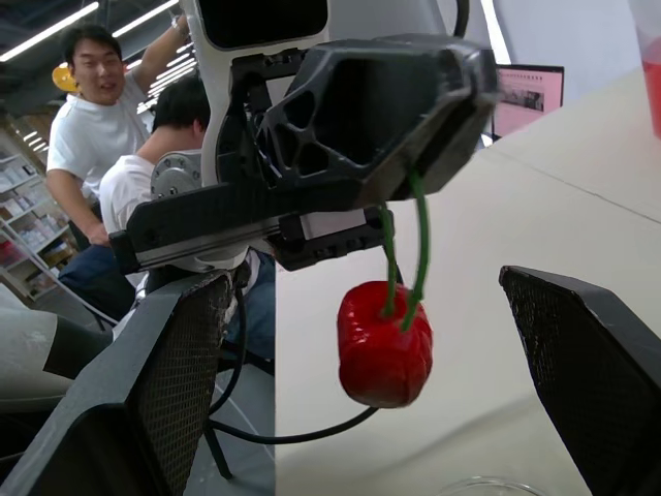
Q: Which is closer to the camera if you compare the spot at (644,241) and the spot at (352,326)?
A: spot at (352,326)
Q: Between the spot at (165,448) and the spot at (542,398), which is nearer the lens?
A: spot at (165,448)
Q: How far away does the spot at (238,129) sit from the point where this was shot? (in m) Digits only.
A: 0.129
